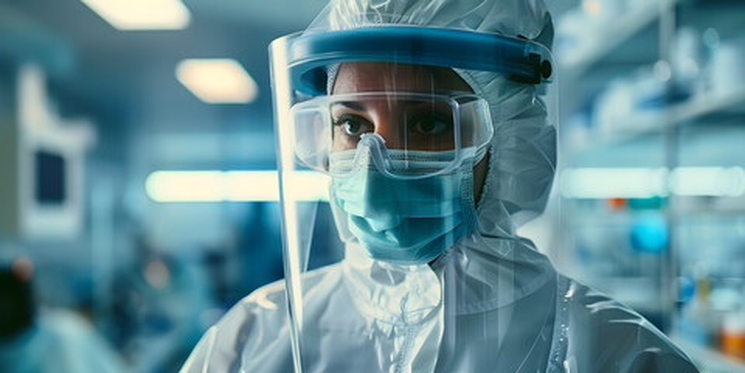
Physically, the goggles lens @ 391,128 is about 16 cm in length.
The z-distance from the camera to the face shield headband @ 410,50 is 58 cm.
